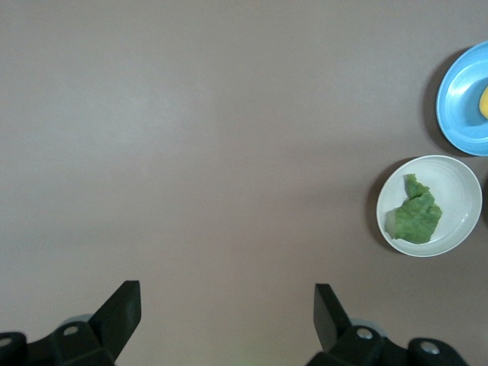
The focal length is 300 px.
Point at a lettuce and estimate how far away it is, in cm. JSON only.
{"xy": [413, 218], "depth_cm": 54.5}
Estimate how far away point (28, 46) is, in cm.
50.8
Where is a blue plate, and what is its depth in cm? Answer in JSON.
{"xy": [457, 107], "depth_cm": 52.7}
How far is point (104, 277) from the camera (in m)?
0.597
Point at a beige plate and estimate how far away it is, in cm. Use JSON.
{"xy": [457, 187], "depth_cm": 56.0}
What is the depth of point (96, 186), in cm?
55.9
